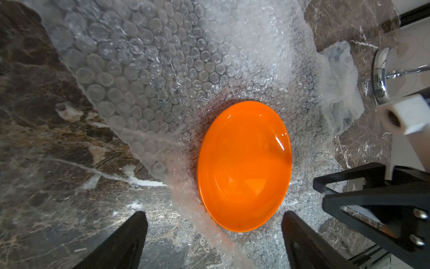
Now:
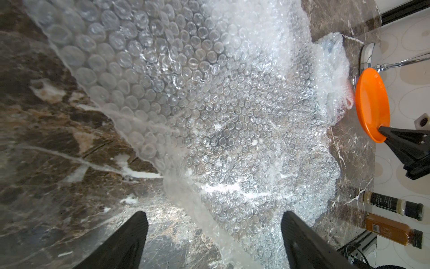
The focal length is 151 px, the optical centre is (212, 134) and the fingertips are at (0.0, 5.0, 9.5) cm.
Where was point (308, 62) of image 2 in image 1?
[312, 73]
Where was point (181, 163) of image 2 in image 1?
[183, 173]
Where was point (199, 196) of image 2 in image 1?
[200, 203]
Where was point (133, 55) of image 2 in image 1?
[145, 83]
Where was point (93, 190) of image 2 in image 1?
[104, 196]
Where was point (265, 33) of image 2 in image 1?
[265, 51]
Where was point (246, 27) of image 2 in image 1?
[246, 48]
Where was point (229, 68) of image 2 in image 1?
[230, 86]
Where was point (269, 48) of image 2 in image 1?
[270, 64]
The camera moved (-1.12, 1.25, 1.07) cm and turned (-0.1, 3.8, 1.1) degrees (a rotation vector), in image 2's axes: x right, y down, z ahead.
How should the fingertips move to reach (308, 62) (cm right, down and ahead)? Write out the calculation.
Match in image 1: (312, 73)
Lens distortion: small
With the camera's turn undone = (312, 73) rotated by (0.1, -3.8, -1.1) degrees = (297, 73)
Parallax in x = 297 - 308 = -11 px
Pixels from centre = 297 - 212 = 85 px
Depth = (focal length * move right - pixels from centre * move ahead) / parallax = (151 * (-1.12) - 85 * 1.07) / (-11) = (-169.12 - 90.95) / (-11) = -260.07 / (-11) = 23.6 cm
Right of the camera ~ 15.0 cm
Down from the camera ~ -10.5 cm
Offset = (right, down, depth) - fingertips = (15.0, -10.5, 23.6) - (0.0, 5.0, 9.5) = (15.0, -15.5, 14.1) cm
If I closed now, would that point be between the fingertips? no
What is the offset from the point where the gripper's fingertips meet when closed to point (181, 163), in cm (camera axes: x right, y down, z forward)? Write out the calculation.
Match in image 1: (183, 173)
Lens distortion: small, but non-square pixels can throw off triangulation
Depth by eye ~ 15.1 cm
Right of the camera = (x - centre x) * depth / focal length = (181 - 212) * 15.1 / 151 = -3.1 cm
Down from the camera = (y - centre y) * depth / focal length = (163 - 134) * 15.1 / 151 = 2.9 cm
Offset = (right, down, depth) - fingertips = (-3.1, 2.9, 15.1) - (0.0, 5.0, 9.5) = (-3.1, -2.1, 5.6) cm
If I closed now, would that point be between the fingertips? no
